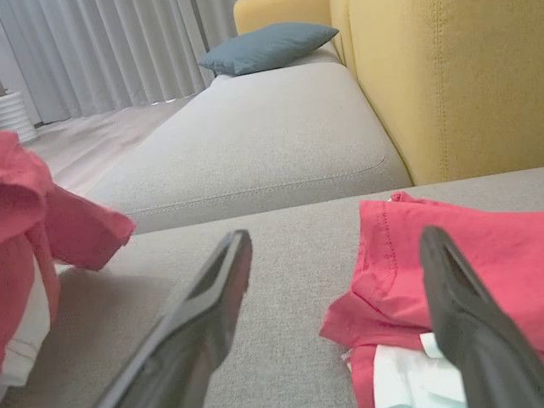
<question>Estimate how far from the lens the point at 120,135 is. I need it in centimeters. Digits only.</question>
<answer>290.0</answer>
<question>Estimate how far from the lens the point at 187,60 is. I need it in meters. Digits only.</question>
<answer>3.723</answer>
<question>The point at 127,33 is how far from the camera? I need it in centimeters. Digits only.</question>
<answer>368.2</answer>
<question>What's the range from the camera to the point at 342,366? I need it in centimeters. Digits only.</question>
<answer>22.5</answer>
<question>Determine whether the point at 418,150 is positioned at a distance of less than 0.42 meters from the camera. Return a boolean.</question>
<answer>false</answer>
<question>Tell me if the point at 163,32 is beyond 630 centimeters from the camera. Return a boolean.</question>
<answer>false</answer>
